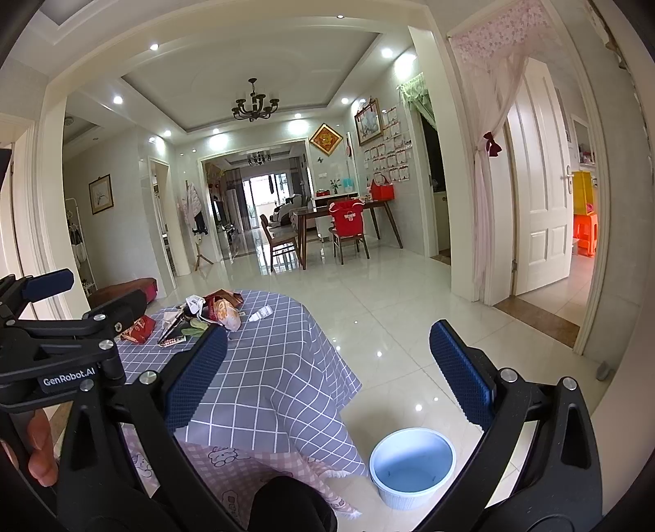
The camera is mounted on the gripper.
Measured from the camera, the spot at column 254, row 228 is 5.23 metres away.
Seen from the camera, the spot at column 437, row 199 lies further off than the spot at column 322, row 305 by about 0.64 metres.
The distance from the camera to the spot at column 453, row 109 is 1.41 metres.
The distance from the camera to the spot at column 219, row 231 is 4.89 metres.
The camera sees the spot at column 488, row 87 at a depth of 1.16 metres.
